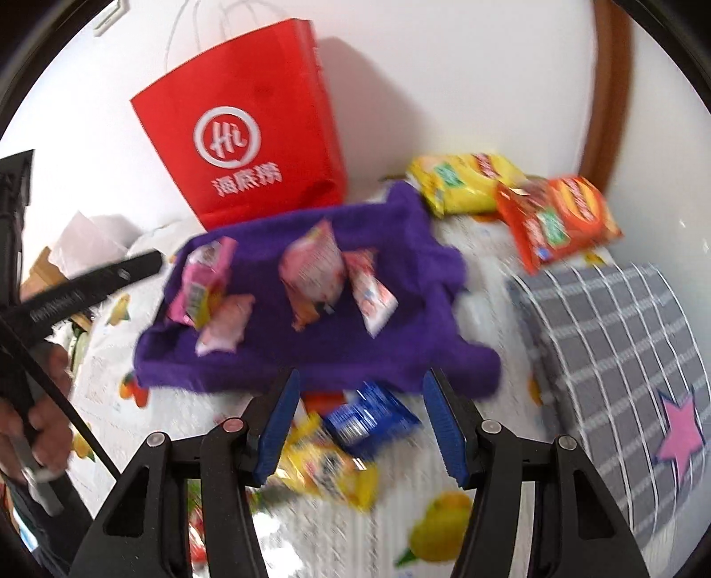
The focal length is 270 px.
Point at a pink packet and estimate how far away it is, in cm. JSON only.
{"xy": [376, 302], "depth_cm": 22.7}
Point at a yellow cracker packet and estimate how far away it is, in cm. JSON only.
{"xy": [455, 183], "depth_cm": 30.3}
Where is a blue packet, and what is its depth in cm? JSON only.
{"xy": [361, 426], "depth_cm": 19.5}
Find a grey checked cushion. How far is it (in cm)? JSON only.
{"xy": [573, 328], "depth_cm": 19.4}
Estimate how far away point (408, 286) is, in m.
0.276
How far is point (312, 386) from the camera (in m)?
0.216
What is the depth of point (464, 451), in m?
0.063
